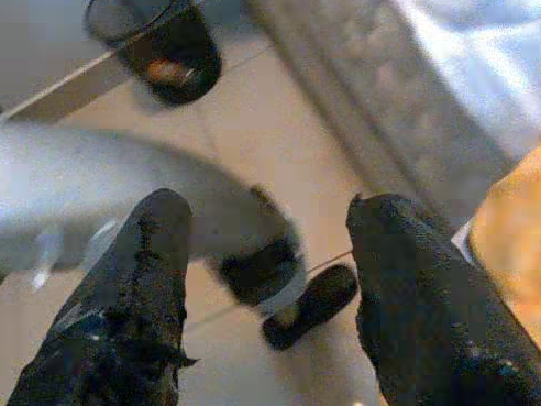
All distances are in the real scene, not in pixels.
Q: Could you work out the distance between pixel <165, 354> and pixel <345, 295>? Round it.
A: About 29 inches apart.
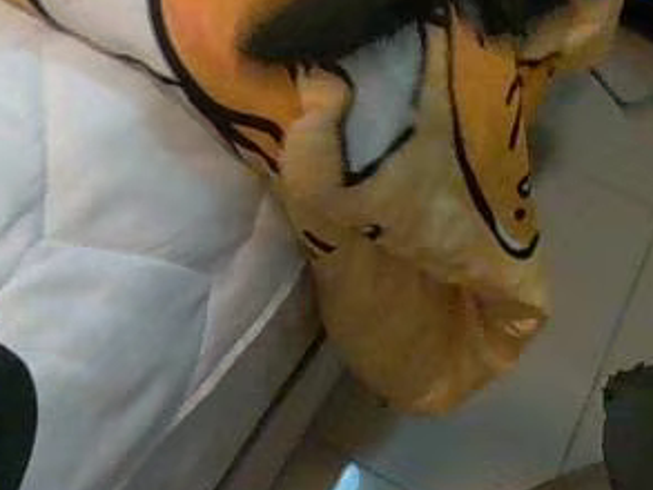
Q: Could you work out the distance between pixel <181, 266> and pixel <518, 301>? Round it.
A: About 9 inches apart.
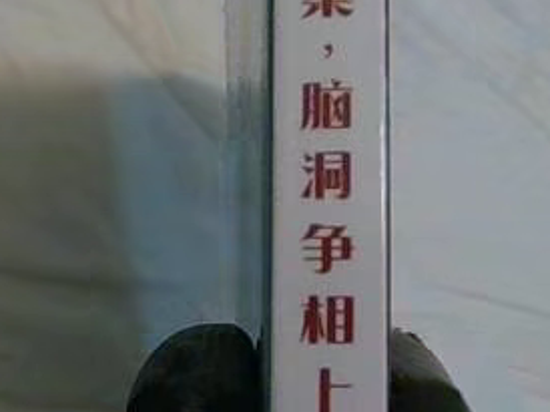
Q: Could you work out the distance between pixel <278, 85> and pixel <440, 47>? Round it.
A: About 12 inches apart.
